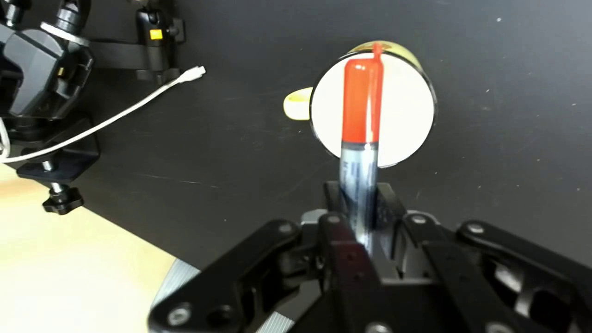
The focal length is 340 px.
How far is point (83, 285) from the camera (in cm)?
64.6
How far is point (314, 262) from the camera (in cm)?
12.2
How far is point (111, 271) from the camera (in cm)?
68.1
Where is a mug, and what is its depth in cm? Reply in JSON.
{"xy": [313, 104], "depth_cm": 27.6}
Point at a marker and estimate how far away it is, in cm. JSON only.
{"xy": [364, 70], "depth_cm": 14.7}
